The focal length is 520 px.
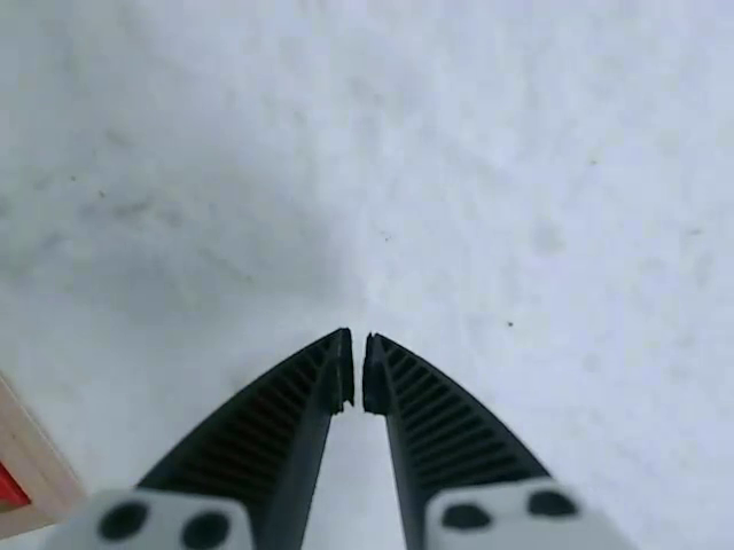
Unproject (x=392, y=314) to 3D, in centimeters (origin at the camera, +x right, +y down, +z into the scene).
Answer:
(0.4, 1.1, 14.4)

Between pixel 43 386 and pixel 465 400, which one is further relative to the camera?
pixel 43 386

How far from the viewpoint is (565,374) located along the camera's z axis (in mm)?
148

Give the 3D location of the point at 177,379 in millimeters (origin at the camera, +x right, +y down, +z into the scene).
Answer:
(-59, 31, 153)

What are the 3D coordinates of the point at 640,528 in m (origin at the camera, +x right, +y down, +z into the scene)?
(0.084, 0.081, 0.165)

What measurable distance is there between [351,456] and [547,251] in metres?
0.085

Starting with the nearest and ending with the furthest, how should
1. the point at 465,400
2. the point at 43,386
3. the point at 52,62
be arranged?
the point at 465,400 < the point at 52,62 < the point at 43,386

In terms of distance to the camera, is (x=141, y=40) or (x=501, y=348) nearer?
(x=141, y=40)

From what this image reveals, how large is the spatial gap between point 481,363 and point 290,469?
0.245 feet

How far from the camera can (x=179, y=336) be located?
0.486 feet

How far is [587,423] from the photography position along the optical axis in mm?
153

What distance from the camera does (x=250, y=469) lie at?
86mm

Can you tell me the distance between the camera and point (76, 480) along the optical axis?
16.7 centimetres

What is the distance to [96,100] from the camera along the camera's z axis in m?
0.128

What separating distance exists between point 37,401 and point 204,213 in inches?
3.24

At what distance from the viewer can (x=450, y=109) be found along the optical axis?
0.126 meters

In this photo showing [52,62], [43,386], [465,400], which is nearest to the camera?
[465,400]

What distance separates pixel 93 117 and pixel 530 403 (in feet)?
0.461

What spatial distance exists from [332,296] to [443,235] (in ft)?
0.114

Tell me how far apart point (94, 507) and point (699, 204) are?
5.66 inches

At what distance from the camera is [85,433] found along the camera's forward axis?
161 mm

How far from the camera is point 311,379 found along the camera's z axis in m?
0.110

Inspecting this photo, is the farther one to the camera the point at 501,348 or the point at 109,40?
the point at 501,348
